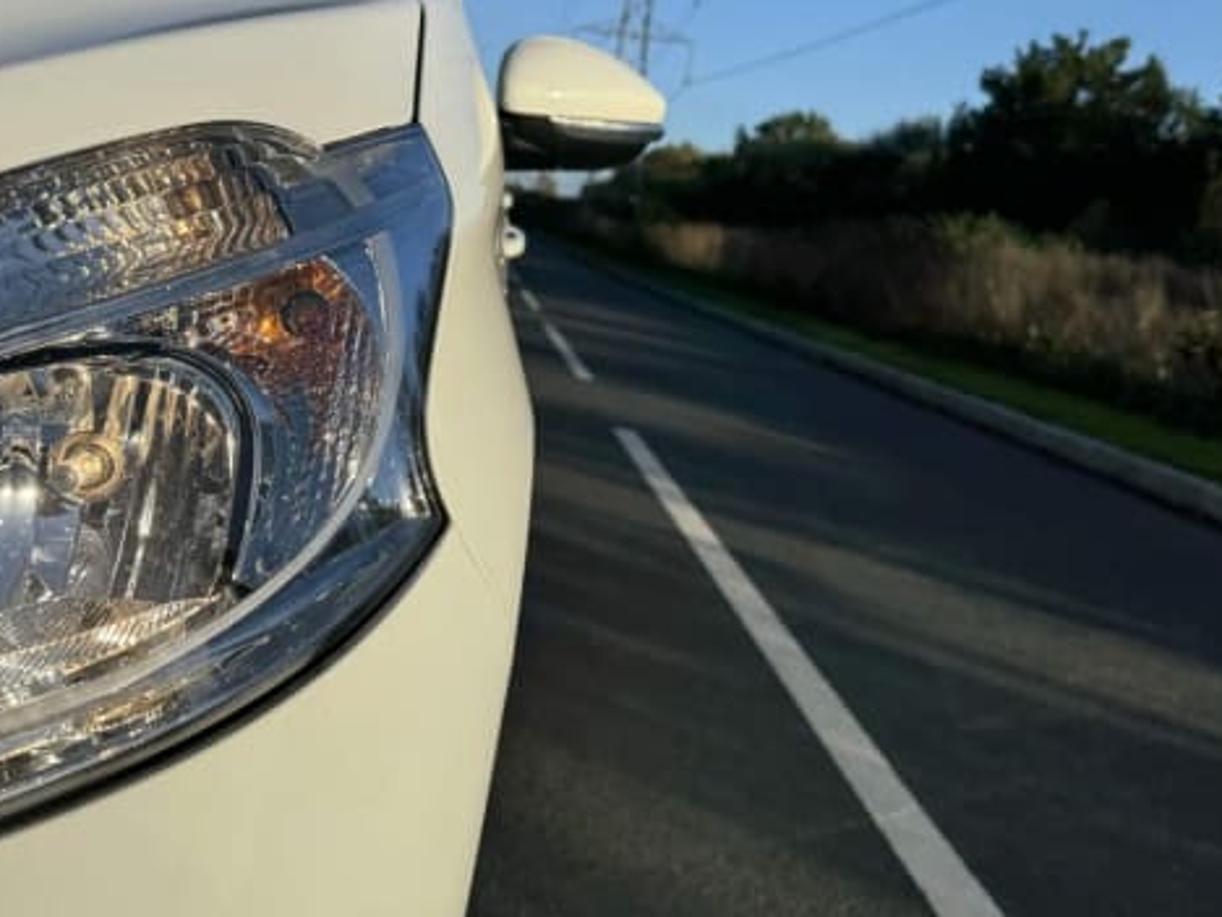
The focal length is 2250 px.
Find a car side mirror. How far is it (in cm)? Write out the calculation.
Location: (573, 108)
Edges: (497, 90), (661, 126)
Apparent size = √((661 − 497)² + (126 − 90)²) = 168 px
Physical size ≈ 22.0 cm
Depth = focal length × physical size ÷ apparent size = 2250 × 22.0 ÷ 168 = 294.6 cm
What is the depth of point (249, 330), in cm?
196.1
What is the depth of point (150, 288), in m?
1.937
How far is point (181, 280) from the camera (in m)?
1.944
